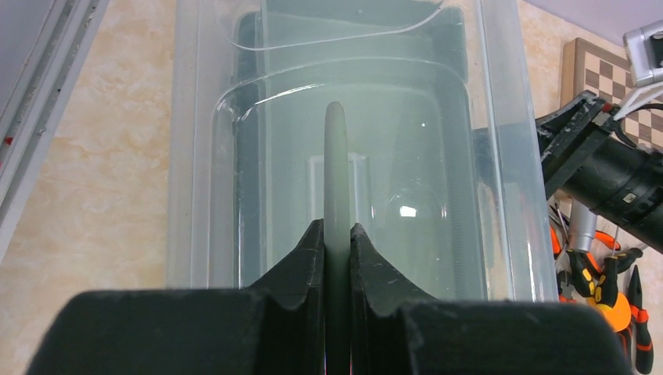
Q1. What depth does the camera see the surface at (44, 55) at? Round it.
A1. Depth: 38 centimetres.

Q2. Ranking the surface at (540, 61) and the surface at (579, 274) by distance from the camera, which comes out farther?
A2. The more distant is the surface at (540, 61).

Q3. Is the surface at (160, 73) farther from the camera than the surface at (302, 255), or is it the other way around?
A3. The surface at (160, 73) is the more distant one.

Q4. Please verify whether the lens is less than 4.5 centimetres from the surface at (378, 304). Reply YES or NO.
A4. NO

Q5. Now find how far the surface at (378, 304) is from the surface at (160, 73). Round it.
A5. About 42 centimetres.

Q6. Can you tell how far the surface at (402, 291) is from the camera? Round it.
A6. 8 centimetres from the camera.

